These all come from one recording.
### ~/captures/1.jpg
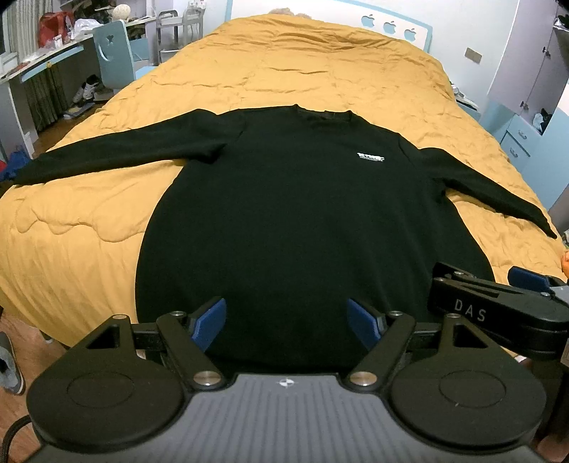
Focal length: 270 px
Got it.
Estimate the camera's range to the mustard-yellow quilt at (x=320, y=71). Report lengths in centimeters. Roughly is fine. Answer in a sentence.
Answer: Measured from the camera, the mustard-yellow quilt at (x=320, y=71) is 103 cm away.
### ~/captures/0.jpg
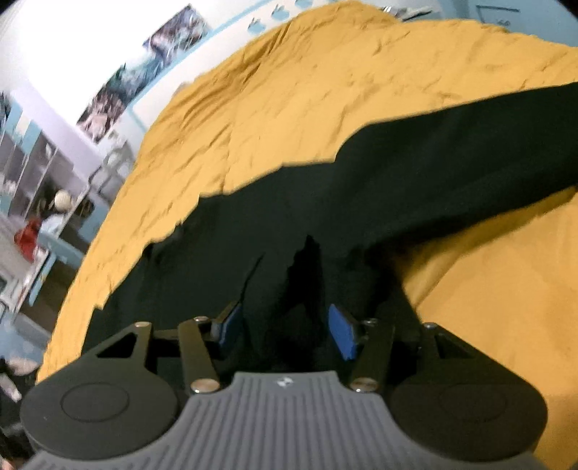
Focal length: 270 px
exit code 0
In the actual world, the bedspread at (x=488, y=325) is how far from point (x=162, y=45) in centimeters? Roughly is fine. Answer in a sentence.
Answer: distance from the bedspread at (x=488, y=325) to point (x=162, y=45) is roughly 198 cm
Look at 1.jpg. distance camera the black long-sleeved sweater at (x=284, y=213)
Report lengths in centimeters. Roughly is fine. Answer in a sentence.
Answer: The depth at the black long-sleeved sweater at (x=284, y=213) is 40 cm.
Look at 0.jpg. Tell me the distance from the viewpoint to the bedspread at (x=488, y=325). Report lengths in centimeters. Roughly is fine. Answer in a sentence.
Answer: Looking through the camera, the bedspread at (x=488, y=325) is about 12 cm away.
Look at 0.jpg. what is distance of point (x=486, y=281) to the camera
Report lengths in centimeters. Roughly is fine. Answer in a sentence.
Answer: The distance from the camera to point (x=486, y=281) comes out to 13 cm.
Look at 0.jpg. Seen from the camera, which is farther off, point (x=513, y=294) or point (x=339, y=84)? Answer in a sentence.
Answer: From the camera's viewpoint, the farther of point (x=513, y=294) and point (x=339, y=84) is point (x=339, y=84).
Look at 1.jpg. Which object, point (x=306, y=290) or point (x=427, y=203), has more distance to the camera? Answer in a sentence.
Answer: Between point (x=306, y=290) and point (x=427, y=203), the more distant from the lens is point (x=427, y=203).
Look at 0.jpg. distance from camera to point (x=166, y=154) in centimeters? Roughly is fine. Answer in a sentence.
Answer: From where the picture was taken, point (x=166, y=154) is about 117 cm away.
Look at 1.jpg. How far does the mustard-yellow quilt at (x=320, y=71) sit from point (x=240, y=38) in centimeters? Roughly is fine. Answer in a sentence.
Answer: Going straight from point (x=240, y=38) to the mustard-yellow quilt at (x=320, y=71) covers 59 cm.
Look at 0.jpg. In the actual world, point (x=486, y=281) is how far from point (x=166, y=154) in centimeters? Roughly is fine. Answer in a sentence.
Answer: Measured in 3D, the distance from point (x=486, y=281) to point (x=166, y=154) is 135 cm.
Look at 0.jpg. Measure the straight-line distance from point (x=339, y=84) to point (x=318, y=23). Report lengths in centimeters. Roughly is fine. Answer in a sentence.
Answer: distance from point (x=339, y=84) to point (x=318, y=23) is roughly 91 cm
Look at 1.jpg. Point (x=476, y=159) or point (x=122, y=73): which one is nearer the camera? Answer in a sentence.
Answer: Comparing point (x=476, y=159) with point (x=122, y=73), the nearer to the camera is point (x=476, y=159).
